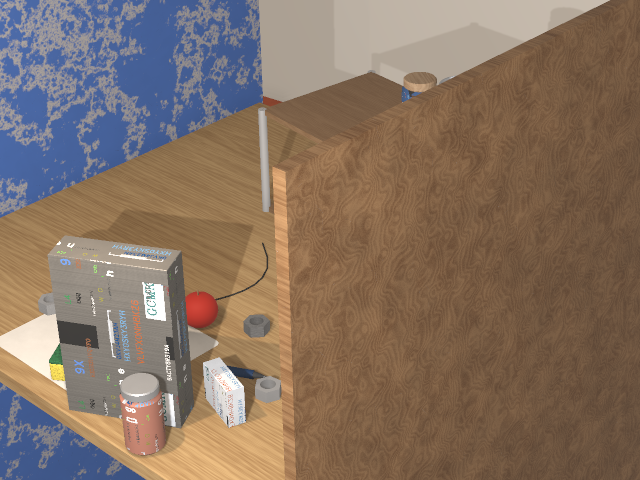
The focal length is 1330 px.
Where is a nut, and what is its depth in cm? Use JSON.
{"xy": [268, 389], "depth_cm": 206.5}
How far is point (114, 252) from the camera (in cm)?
192.1
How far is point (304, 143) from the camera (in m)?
2.856
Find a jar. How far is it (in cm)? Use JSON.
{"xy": [142, 414], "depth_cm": 192.0}
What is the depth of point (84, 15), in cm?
258.4
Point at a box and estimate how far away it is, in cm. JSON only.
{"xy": [121, 323], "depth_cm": 194.6}
